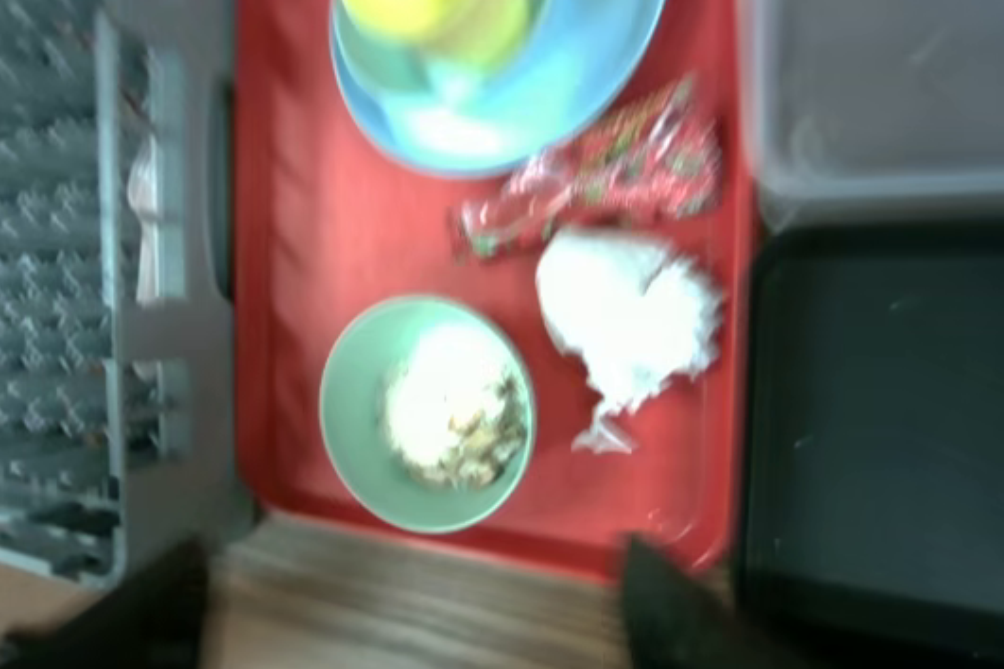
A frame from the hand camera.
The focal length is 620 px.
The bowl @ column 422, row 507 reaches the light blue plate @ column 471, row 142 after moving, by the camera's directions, 0.026 metres right, 0.200 metres up and 0.011 metres back.
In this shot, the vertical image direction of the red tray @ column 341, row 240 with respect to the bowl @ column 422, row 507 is up.
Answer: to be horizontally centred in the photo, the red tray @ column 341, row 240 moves right.
